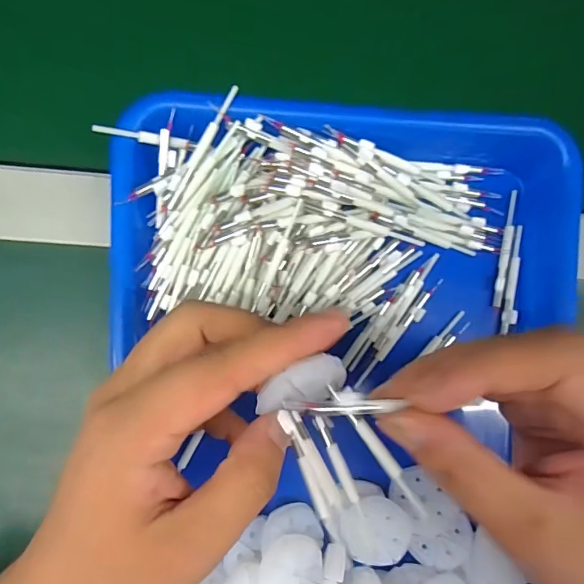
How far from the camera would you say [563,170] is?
0.863 feet

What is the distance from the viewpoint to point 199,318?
176 mm

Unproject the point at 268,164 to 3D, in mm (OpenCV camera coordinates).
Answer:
(-13, -64, 249)

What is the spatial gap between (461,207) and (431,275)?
0.140 ft

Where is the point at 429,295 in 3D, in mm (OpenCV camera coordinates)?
(80, 4, 267)

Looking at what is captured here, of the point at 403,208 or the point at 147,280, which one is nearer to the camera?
the point at 147,280

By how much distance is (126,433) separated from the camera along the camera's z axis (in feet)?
0.465

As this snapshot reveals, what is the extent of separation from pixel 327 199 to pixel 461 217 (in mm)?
82

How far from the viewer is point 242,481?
0.484 ft

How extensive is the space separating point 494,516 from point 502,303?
0.510 ft

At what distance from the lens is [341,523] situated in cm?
23.6

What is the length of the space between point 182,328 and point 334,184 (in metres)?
0.121

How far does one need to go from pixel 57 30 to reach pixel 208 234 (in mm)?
475

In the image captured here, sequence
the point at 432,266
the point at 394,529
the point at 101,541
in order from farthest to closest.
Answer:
the point at 432,266, the point at 394,529, the point at 101,541

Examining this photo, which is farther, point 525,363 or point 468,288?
point 468,288

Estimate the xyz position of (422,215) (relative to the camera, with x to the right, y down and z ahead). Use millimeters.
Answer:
(75, -42, 273)

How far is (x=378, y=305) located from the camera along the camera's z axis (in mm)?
262

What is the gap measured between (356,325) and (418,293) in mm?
41

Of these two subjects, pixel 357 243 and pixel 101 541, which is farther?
pixel 357 243

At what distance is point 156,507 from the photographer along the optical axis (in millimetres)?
145

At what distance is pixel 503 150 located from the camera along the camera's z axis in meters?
0.277

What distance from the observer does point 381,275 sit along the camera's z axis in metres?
0.262

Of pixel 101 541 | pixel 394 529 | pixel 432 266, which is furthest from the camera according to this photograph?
pixel 432 266
